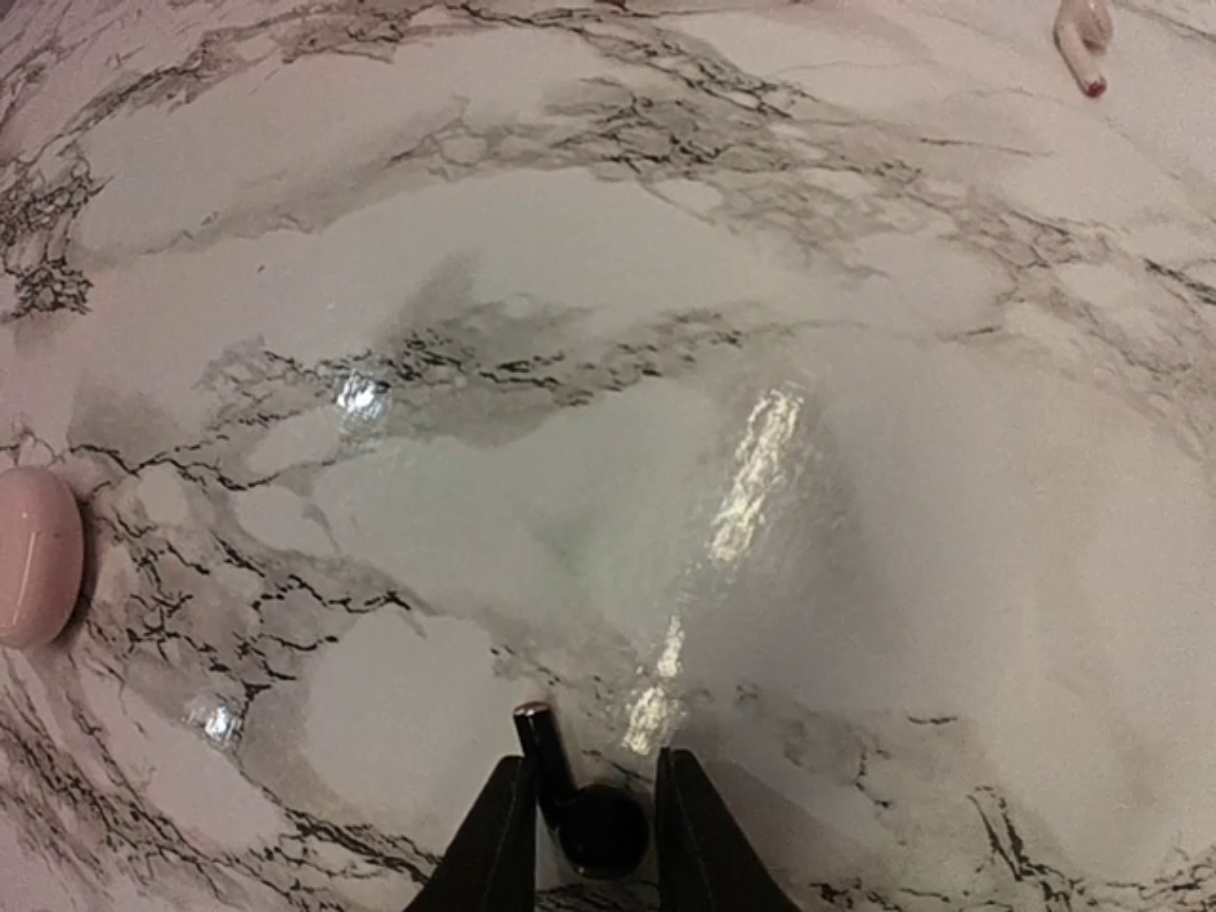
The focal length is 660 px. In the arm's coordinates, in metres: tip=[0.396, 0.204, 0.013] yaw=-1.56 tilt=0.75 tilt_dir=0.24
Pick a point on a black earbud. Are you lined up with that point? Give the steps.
Black earbud: at (597, 821)
Where the gripper would land, going straight down: (604, 778)
Gap right in the picture ≈ -0.001 m
Gap up in the picture ≈ -0.008 m
Picture right, in the arm's axes = (cos(yaw), sin(yaw)) = (cos(-1.56), sin(-1.56)) = (0.011, -1.000)
Picture up, in the arm's axes = (-sin(yaw), cos(yaw)) = (1.000, 0.011)
Move = gap right × picture right + gap up × picture up = -0.001 × (0.011, -1.000) + (-0.008) × (1.000, 0.011) = (-0.008, 0.001) m
New position = tip + move = (0.396, 0.204) + (-0.008, 0.001) = (0.388, 0.205) m
Distance to move = √((-0.008)² + 0.001²) = 0.008 m
Lined up (within 0.02 m)? 0.008 < 0.02, so yes
